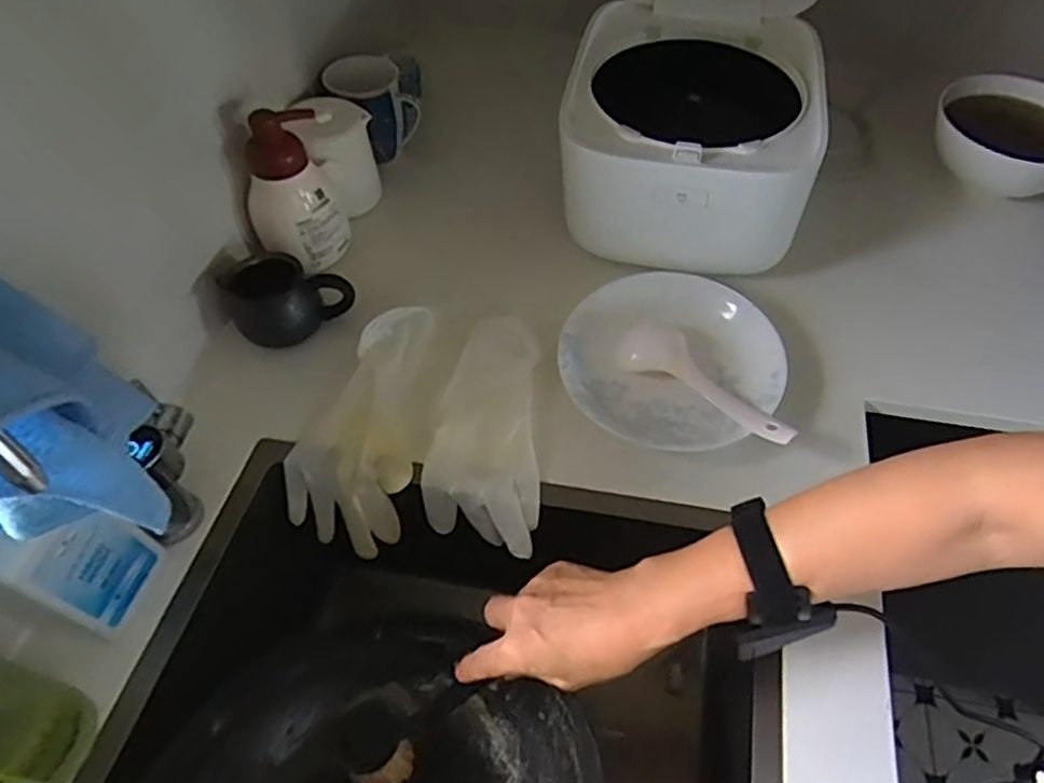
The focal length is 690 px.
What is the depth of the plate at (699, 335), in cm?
62.4
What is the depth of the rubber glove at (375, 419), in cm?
62.1
